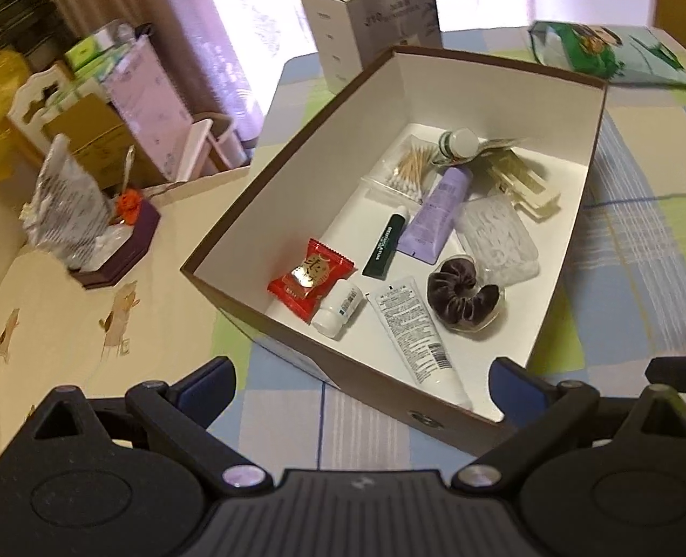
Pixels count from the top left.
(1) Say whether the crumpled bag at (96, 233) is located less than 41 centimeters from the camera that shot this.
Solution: No
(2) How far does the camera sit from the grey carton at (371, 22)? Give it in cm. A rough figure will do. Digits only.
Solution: 40
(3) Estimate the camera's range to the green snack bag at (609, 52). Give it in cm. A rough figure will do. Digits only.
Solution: 41
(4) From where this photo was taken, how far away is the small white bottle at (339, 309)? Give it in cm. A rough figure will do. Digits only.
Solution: 35
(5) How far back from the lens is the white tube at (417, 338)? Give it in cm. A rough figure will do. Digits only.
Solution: 31
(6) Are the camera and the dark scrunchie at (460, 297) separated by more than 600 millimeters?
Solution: No
